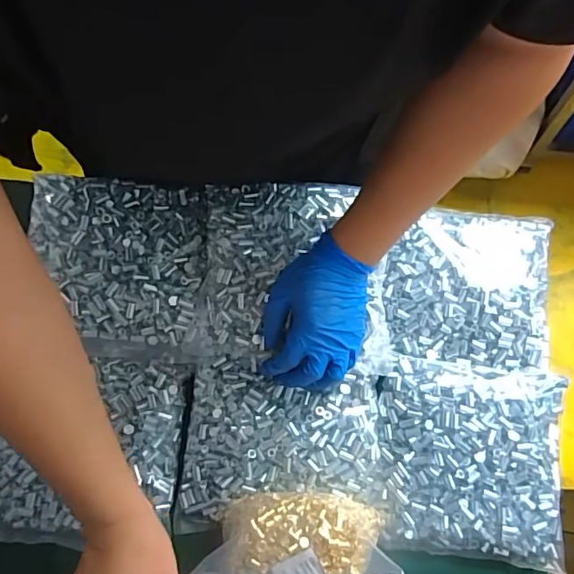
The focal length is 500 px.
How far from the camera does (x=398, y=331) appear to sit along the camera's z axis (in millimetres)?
579

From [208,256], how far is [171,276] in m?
0.045

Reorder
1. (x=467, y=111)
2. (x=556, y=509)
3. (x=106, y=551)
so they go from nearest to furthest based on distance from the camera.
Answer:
(x=106, y=551)
(x=467, y=111)
(x=556, y=509)

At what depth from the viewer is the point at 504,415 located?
0.521m

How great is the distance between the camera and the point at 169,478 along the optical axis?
52.0 centimetres

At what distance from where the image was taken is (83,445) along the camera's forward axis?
0.363 meters

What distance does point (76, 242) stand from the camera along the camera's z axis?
552 mm

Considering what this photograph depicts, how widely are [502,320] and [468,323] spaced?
1.55 inches

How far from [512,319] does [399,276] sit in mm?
140

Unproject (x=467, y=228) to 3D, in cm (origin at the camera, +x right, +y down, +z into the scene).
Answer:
(21.9, -6.8, 61.1)

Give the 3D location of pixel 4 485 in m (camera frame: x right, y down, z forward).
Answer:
(-0.295, 0.209, 0.507)

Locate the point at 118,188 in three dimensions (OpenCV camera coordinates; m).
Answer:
(-0.186, -0.105, 0.576)

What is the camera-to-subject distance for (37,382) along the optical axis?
1.134 feet

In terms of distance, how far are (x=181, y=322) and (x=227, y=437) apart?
134mm

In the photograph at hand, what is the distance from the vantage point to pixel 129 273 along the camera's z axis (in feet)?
1.784

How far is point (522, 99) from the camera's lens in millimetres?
398

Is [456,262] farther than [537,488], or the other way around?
[456,262]

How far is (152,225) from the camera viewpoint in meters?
0.566

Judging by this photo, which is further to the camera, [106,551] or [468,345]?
[468,345]

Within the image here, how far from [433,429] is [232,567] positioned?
251 millimetres

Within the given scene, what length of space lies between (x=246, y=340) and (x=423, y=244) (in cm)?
24.3

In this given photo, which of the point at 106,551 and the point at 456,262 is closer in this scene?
the point at 106,551

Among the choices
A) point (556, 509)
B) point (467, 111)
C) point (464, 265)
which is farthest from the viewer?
point (464, 265)
